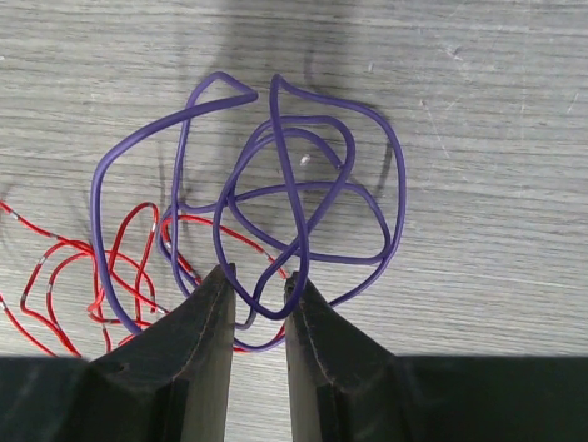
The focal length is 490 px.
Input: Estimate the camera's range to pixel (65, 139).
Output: I'd say 14.9 cm.
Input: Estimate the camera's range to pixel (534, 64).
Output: I'd say 12.4 cm.
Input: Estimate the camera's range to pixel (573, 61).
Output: I'd say 12.3 cm.
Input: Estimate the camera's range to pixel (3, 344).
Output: I'd say 21.1 cm.
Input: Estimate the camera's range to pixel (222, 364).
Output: I'd say 10.8 cm.
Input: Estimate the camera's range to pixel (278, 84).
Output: I'd say 13.2 cm.
